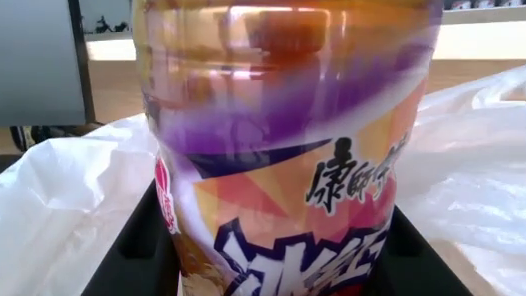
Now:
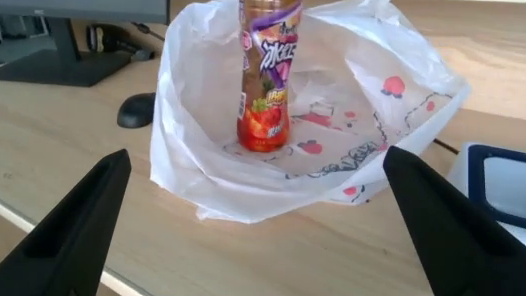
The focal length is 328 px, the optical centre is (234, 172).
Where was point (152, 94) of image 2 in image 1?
hidden
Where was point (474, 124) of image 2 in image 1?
out of view
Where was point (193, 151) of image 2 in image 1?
out of view
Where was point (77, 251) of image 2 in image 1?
on the gripper
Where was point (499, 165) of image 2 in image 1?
out of view
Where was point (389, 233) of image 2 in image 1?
out of view
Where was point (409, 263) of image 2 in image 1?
out of view
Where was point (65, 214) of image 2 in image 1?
on the gripper
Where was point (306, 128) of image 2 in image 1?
out of view
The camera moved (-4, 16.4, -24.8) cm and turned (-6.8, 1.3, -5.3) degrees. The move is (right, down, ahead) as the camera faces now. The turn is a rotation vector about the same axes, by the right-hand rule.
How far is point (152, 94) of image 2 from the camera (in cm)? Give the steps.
In image 1: hidden, so can't triangulate
Depth by eye ≈ 48.6 cm
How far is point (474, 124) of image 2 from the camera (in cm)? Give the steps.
In image 1: out of view, so can't triangulate
Depth by eye ≈ 47.6 cm
